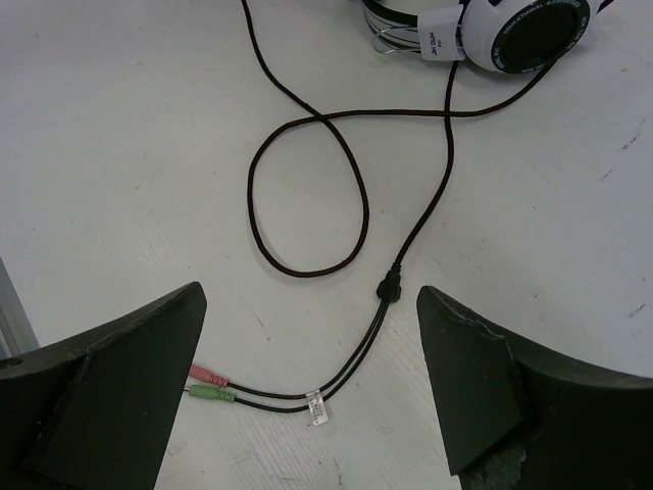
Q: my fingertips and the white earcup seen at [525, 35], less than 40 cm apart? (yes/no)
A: Yes
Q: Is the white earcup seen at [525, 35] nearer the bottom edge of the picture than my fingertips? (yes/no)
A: No
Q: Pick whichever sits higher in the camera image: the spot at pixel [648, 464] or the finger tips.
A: The finger tips
